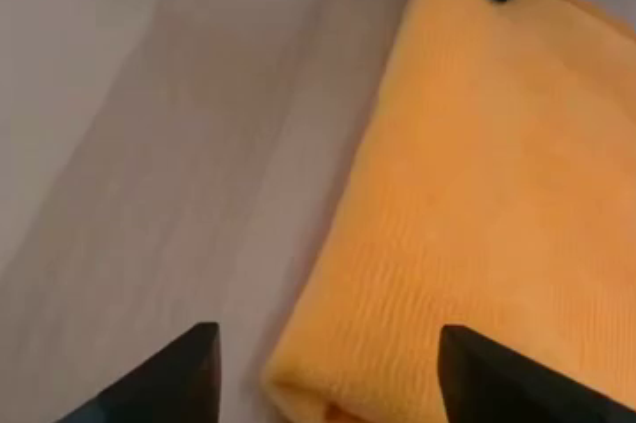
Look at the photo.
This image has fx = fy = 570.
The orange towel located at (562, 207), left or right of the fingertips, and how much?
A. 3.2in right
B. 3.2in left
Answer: A.
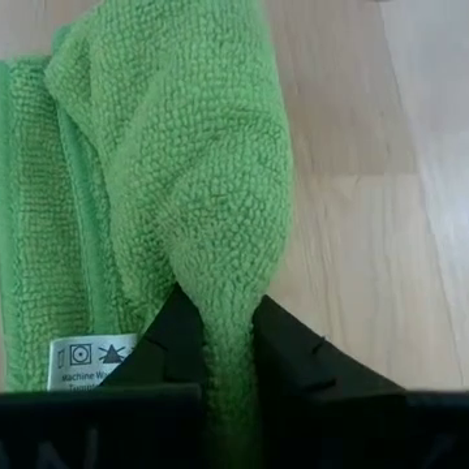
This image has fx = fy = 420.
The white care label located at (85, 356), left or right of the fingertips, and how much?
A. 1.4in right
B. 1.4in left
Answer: B.
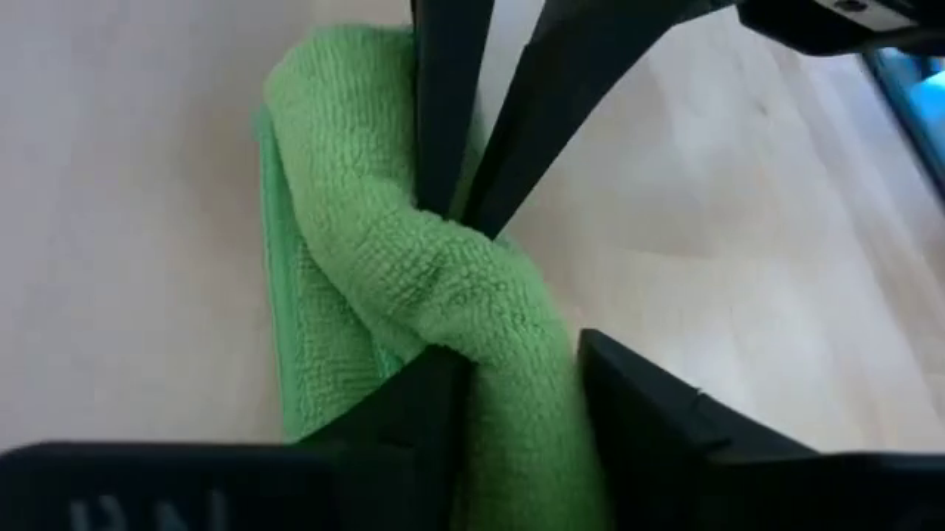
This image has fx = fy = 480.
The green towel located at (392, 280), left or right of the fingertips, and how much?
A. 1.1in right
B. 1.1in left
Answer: B.
